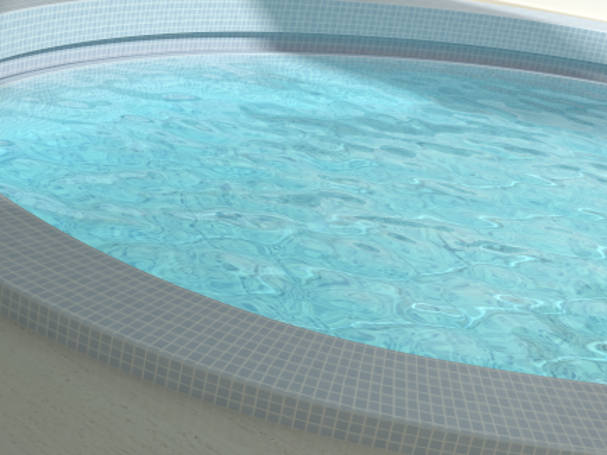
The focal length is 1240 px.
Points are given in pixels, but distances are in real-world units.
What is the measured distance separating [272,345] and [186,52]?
4078mm

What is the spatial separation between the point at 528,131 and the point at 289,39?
1557 millimetres

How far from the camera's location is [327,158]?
5.51m

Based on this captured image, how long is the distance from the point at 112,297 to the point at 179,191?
1.79m

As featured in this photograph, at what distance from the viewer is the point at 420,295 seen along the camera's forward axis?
14.0ft

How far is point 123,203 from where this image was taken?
4542 millimetres

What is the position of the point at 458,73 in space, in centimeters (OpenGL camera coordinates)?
(95, 94, -762)

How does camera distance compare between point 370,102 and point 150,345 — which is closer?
point 150,345

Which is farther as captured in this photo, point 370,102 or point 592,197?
point 370,102

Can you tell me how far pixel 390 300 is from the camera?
417 cm

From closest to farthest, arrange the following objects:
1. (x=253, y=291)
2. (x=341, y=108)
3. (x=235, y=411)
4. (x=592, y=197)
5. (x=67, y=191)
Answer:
(x=235, y=411), (x=253, y=291), (x=67, y=191), (x=592, y=197), (x=341, y=108)

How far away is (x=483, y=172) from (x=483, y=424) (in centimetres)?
313

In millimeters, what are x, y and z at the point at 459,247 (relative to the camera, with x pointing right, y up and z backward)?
(603, -79, -4773)

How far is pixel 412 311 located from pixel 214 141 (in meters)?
1.65

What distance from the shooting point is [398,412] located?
273 centimetres

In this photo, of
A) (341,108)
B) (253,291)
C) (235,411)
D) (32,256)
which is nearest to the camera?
(235,411)

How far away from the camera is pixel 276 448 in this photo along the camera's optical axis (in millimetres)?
2648

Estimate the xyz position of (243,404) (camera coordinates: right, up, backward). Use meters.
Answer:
(-0.13, -0.40, -2.75)

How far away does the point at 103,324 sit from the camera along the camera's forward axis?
9.40 ft

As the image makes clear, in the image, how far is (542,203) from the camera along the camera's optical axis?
551cm

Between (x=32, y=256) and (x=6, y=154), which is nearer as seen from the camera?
(x=32, y=256)

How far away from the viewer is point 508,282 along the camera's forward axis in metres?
4.53

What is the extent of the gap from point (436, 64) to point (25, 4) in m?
2.93
